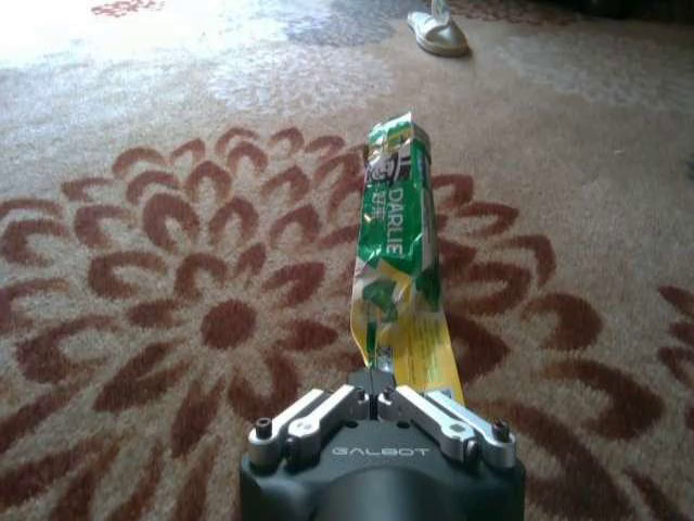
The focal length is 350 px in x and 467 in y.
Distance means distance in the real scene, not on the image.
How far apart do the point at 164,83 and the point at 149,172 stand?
0.873 feet

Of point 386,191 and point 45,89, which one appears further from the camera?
point 45,89

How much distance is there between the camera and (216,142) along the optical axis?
1.494 feet

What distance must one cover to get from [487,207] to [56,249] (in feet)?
1.346

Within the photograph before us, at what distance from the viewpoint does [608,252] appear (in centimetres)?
31.9

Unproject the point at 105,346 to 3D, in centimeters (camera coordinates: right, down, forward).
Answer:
(-17.3, 4.4, 24.8)

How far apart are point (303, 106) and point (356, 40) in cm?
34.7

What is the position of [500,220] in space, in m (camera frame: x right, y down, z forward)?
(0.148, -0.032, 0.350)

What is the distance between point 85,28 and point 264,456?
1.079 metres

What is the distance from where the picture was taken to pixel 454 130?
1.605 feet

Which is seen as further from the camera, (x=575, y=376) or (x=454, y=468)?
(x=575, y=376)

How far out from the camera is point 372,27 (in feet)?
2.935

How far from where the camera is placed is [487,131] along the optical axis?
48.7 centimetres

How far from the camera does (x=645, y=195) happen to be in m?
0.383

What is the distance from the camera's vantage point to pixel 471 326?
0.262 m

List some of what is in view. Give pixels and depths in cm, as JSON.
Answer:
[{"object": "green wrapper", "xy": [395, 266], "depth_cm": 26.7}]

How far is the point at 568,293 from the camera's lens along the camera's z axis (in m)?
0.284

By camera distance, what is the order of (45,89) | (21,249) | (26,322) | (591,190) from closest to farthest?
(26,322) < (21,249) < (591,190) < (45,89)
